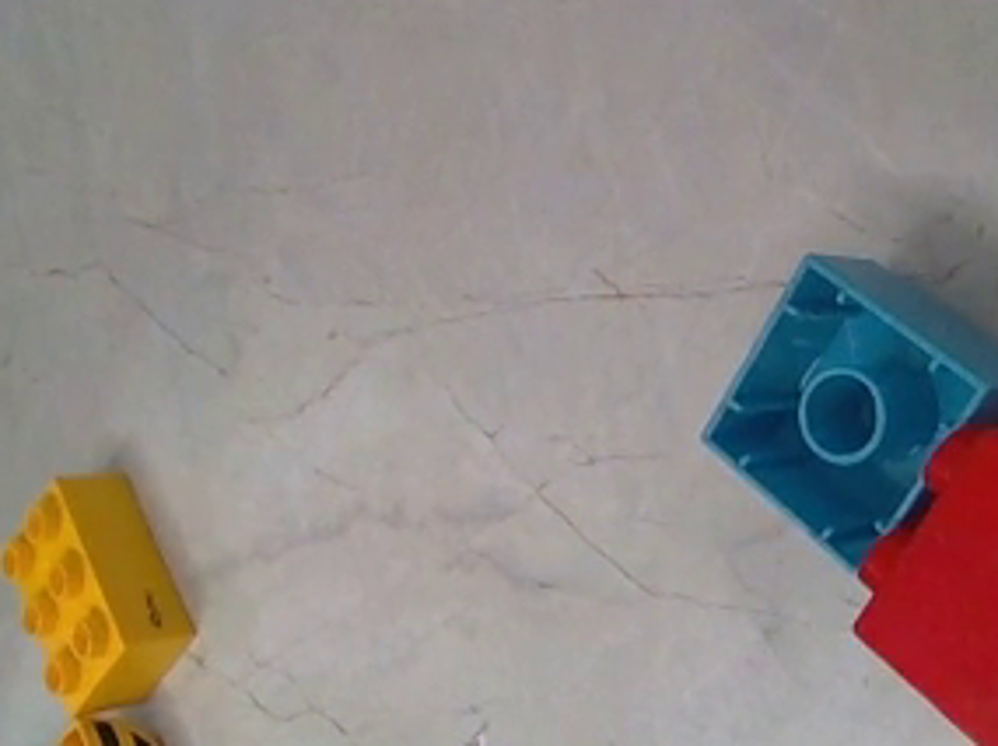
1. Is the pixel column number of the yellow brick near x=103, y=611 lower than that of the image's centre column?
yes
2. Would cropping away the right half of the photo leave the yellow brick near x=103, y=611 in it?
yes
